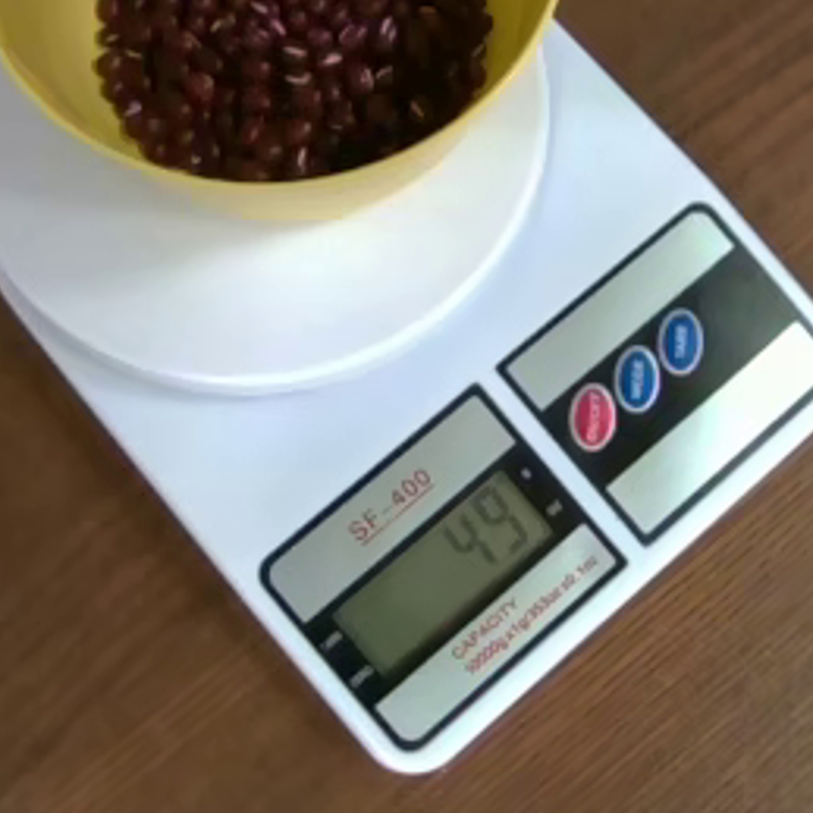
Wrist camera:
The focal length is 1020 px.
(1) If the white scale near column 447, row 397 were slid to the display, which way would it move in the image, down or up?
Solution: down
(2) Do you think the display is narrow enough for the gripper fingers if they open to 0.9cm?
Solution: No
